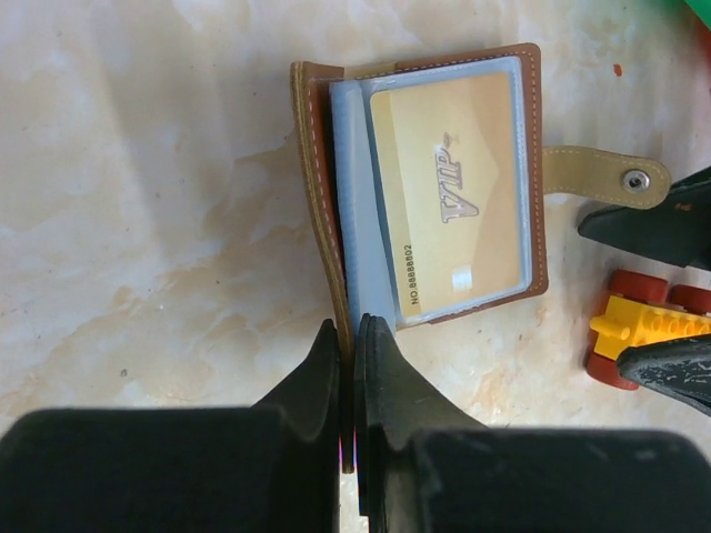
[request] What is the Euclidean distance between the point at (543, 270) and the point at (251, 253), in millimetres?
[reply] Somewhere around 125 millimetres.
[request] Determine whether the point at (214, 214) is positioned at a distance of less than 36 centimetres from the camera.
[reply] Yes.
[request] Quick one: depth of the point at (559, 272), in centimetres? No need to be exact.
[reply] Estimated at 25 centimetres.
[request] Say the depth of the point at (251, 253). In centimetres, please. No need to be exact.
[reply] Around 17 centimetres.
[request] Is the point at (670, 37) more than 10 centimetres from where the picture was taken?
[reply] Yes.
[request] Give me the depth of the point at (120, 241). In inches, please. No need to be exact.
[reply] 6 inches from the camera.
